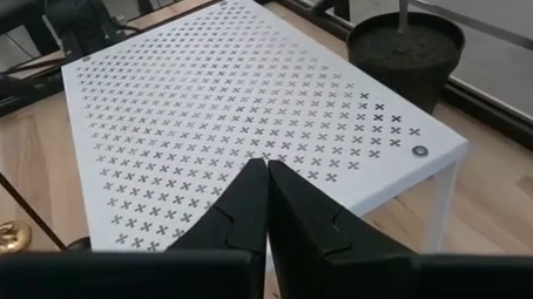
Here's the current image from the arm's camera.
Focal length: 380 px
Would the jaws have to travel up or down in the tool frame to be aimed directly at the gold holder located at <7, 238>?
For pointing at the gold holder located at <7, 238>, the required vertical shift in the gripper's frame is down.
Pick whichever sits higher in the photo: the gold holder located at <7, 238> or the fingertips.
In the photo, the fingertips appear higher than the gold holder located at <7, 238>.
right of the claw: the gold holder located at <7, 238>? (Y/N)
N
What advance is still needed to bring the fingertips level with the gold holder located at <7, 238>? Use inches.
The approach-axis offset between the TCP and the gold holder located at <7, 238> is 10.3 in.
